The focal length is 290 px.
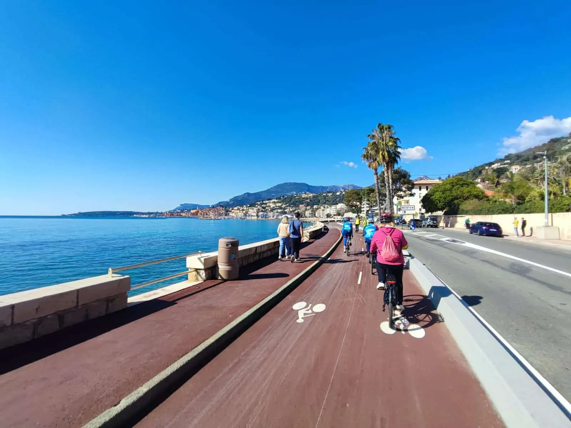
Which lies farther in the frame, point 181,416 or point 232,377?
point 232,377

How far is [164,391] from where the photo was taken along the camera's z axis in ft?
10.5

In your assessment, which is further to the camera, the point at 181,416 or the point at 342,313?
the point at 342,313

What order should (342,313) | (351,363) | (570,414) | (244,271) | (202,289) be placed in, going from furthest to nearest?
(244,271)
(202,289)
(342,313)
(351,363)
(570,414)

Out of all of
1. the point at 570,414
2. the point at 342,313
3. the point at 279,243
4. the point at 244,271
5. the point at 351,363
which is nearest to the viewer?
the point at 570,414

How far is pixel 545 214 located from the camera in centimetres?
2389

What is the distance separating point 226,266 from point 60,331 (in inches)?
162

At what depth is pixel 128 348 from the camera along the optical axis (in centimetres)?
398

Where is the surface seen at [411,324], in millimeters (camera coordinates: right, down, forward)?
(2210, 1950, 5094)

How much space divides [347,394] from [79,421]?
101 inches

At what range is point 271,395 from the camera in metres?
3.13

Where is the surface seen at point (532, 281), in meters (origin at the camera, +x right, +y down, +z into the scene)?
(7.23, 1.99, 8.49)

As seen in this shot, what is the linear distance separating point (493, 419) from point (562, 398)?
1.00 meters

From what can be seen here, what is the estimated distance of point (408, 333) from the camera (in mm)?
4746

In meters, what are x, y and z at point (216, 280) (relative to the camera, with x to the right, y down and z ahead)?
(-1.90, 1.83, 7.93)

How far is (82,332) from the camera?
4.35 metres

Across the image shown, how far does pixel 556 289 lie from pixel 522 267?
380 centimetres

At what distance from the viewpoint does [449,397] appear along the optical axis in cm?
306

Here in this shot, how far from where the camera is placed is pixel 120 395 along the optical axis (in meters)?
2.96

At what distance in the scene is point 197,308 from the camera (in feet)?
18.5

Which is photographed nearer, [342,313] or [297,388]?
[297,388]

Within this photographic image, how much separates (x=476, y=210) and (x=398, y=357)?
49.5 meters

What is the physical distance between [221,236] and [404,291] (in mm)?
52728
